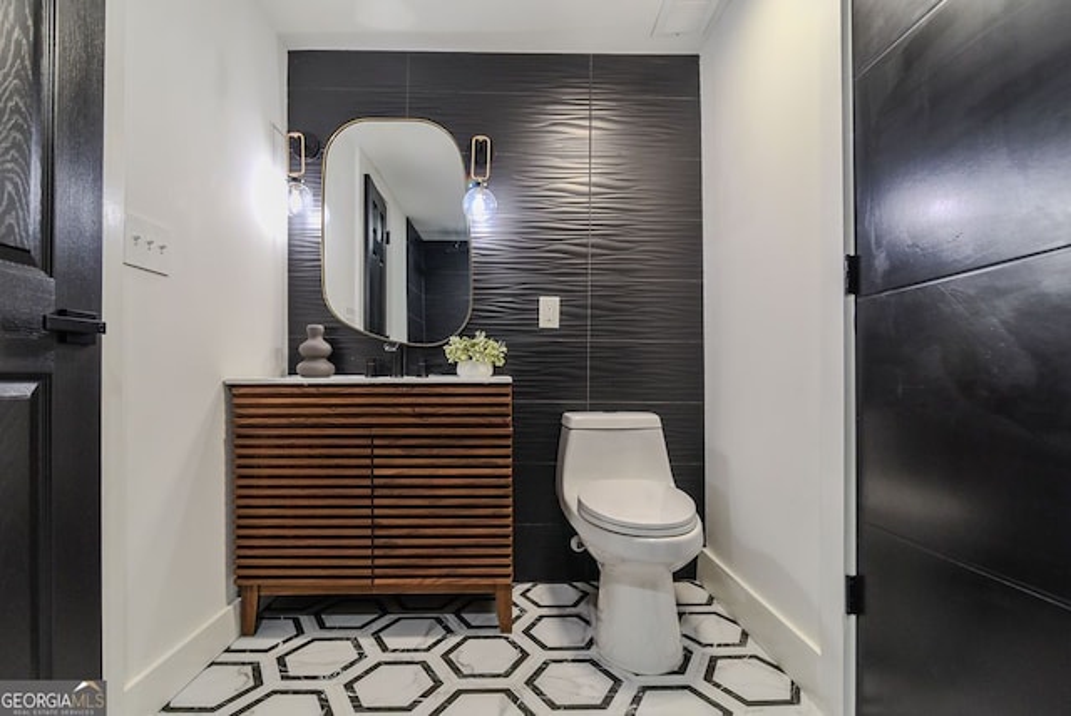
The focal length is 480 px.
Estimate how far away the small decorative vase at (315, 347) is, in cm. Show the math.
Edge pixels: (315, 324), (315, 378)
Real size ≈ 20.5 cm
Size in pixels = 378 - 324 = 54 px
Distance = focal length * real size / size in pixels = 480 * 20.5 / 54 = 182.2 cm
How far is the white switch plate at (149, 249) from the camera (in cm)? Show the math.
Edge pixels: (127, 214), (169, 275)
Real size ≈ 18.8 cm
Size in pixels = sqrt((169 - 127)^2 + (275 - 214)^2) = 74 px
Distance = focal length * real size / size in pixels = 480 * 18.8 / 74 = 121.9 cm
